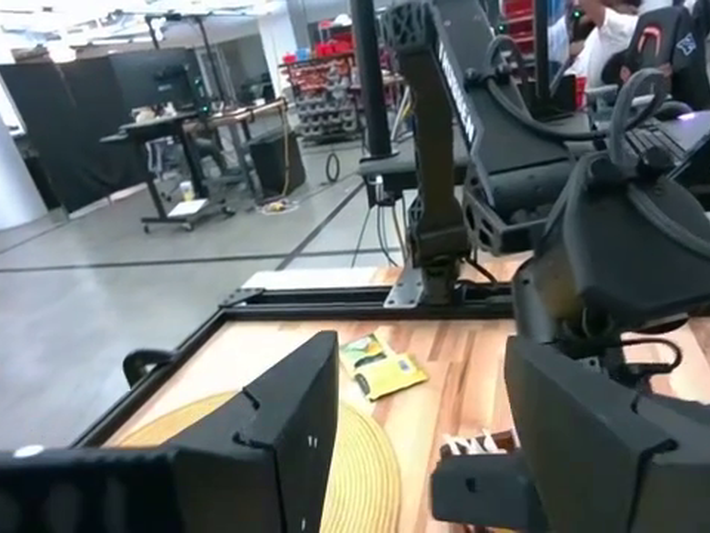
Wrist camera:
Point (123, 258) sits 407cm from the camera.
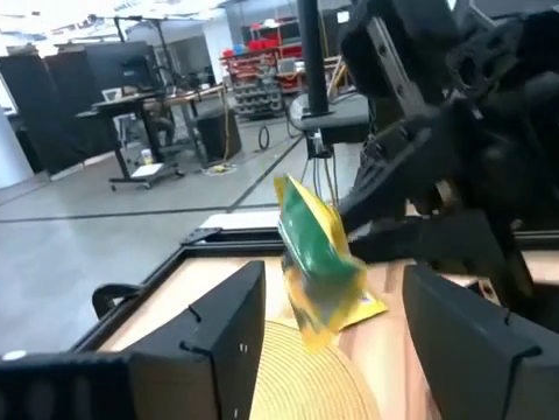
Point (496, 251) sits 14cm from the camera.
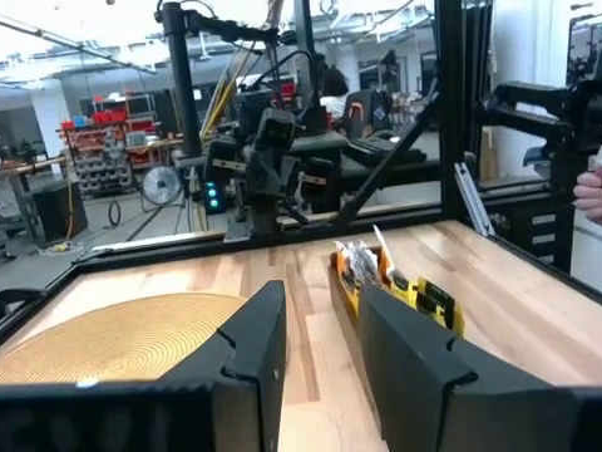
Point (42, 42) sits 367cm from the camera.
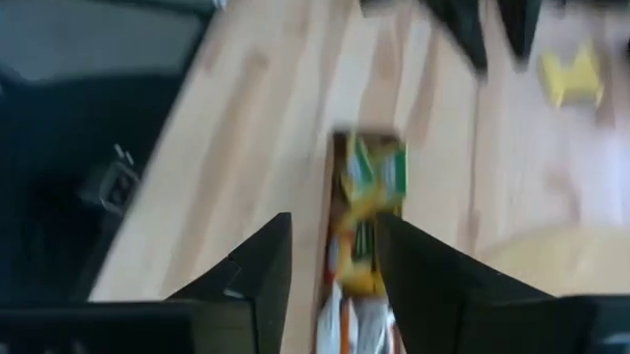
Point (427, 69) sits 45cm from the camera.
